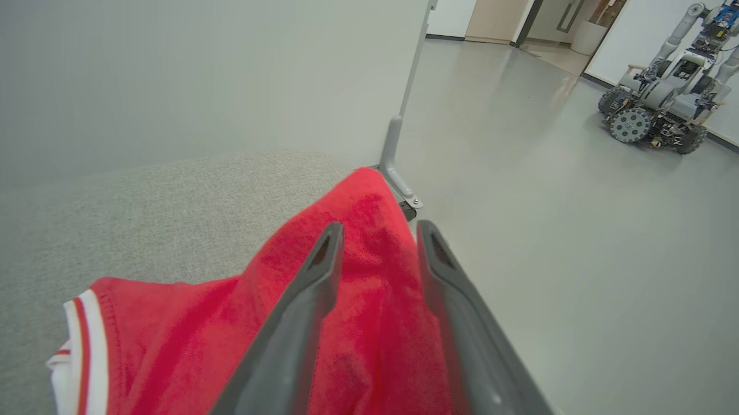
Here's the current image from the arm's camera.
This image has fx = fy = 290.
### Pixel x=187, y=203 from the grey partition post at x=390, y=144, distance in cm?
approx. 65.3 cm

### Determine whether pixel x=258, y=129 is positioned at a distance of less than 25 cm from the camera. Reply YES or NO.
NO

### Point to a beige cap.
This photo doesn't show any beige cap.

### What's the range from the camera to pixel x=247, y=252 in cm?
approx. 23.3 cm

